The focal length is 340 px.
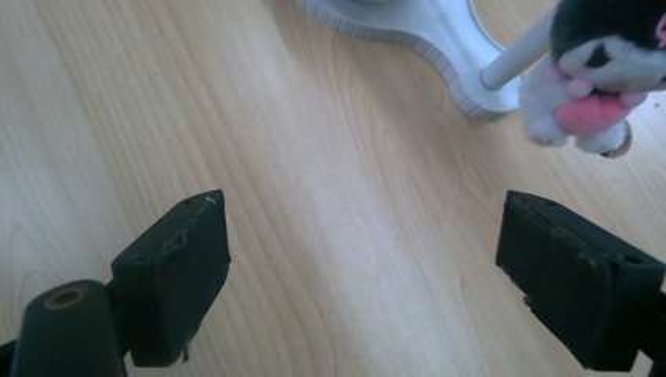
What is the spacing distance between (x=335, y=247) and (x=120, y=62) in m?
0.191

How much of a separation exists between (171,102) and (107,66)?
0.049 metres

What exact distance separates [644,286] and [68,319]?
0.100m

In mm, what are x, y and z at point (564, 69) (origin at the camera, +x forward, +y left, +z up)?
(159, -109, 56)

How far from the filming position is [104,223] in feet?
0.673

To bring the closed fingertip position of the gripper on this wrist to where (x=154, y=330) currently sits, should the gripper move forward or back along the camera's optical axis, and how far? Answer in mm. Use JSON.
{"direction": "back", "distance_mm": 46}

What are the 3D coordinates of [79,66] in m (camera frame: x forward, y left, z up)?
(0.223, 0.167, 0.080)

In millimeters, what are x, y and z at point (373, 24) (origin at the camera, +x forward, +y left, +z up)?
(253, -30, 122)

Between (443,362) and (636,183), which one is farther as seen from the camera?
(636,183)

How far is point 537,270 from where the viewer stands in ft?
0.264

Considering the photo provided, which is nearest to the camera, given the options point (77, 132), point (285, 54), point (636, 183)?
point (77, 132)

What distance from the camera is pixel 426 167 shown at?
24.9cm

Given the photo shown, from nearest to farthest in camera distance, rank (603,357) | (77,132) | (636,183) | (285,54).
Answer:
1. (603,357)
2. (77,132)
3. (285,54)
4. (636,183)

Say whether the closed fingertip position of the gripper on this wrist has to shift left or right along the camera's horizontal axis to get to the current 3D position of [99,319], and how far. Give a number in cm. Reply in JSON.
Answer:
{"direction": "left", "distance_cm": 4.7}

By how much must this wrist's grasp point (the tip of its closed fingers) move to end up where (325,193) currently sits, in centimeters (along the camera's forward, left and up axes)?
(11.9, 1.3, 0.3)

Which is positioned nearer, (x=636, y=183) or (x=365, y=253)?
(x=365, y=253)

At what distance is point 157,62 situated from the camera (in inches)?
9.16

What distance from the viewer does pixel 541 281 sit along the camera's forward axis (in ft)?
0.262

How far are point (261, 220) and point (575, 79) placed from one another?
186 millimetres

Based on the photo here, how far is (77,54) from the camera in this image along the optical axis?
0.738ft

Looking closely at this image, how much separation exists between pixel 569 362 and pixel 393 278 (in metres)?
0.138

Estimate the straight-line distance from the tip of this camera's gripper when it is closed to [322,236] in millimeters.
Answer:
116

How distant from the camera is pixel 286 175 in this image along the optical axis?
23.0 centimetres

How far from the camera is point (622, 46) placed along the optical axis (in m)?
0.137

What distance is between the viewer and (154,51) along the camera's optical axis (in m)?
0.234

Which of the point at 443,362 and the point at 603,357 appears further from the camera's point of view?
the point at 443,362
